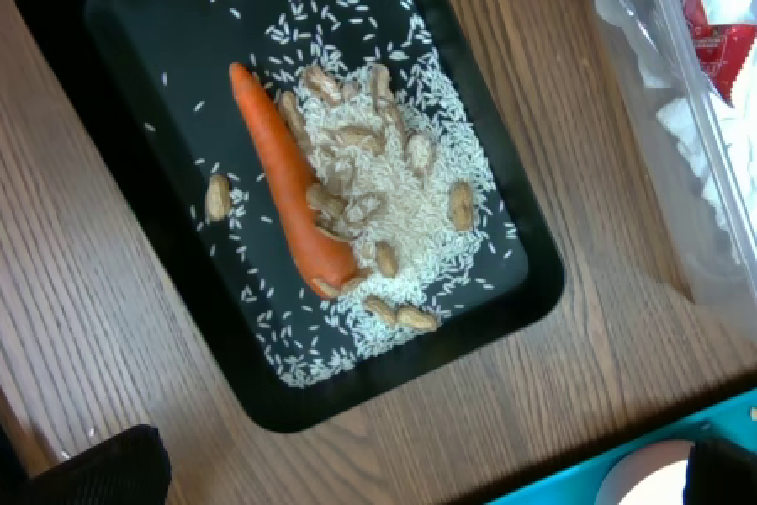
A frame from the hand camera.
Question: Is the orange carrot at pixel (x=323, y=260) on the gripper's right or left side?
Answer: left

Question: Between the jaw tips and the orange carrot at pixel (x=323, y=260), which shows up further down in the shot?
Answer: the jaw tips

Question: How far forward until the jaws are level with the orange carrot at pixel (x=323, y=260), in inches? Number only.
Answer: 8

